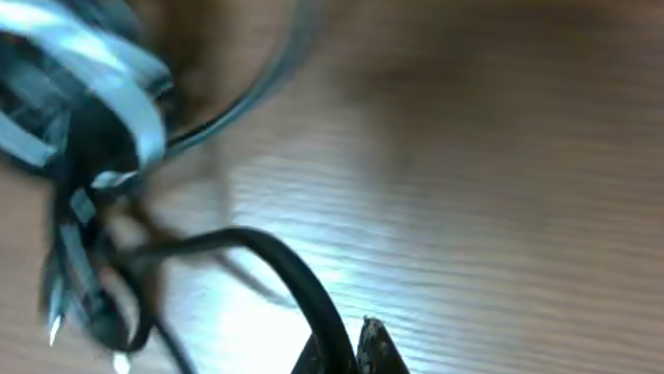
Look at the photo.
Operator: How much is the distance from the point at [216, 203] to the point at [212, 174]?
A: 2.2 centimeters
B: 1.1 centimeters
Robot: B: 1.1 centimeters
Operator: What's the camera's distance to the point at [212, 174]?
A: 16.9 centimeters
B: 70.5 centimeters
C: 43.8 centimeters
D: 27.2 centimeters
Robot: A: 16.9 centimeters
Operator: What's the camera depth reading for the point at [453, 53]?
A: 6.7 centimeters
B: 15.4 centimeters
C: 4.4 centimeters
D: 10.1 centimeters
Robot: B: 15.4 centimeters
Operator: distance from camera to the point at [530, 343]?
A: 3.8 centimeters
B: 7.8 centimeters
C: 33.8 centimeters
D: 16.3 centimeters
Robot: D: 16.3 centimeters
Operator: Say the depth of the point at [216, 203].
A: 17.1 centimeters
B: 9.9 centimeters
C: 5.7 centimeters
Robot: A: 17.1 centimeters
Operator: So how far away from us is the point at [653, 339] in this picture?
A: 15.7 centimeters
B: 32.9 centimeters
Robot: A: 15.7 centimeters
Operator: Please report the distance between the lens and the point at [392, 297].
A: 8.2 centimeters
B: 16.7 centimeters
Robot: B: 16.7 centimeters
